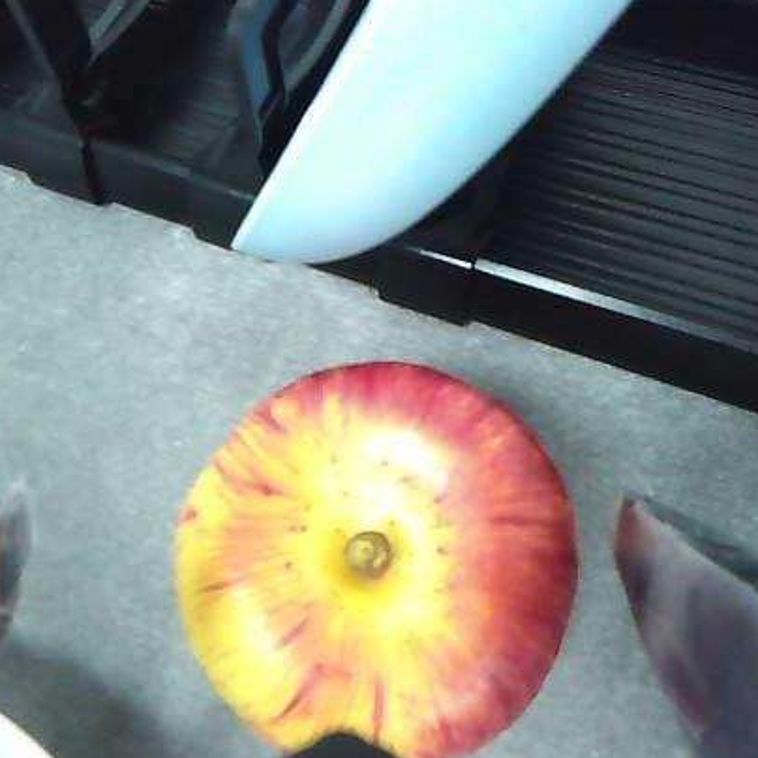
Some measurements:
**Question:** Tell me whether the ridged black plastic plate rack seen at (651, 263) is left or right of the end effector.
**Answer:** right

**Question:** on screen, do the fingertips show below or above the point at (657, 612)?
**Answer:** above

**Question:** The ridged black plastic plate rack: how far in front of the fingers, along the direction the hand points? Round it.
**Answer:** 9 centimetres

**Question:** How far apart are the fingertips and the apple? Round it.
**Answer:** 1 centimetre

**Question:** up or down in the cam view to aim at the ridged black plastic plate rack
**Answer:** up

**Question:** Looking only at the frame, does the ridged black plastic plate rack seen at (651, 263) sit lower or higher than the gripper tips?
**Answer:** higher

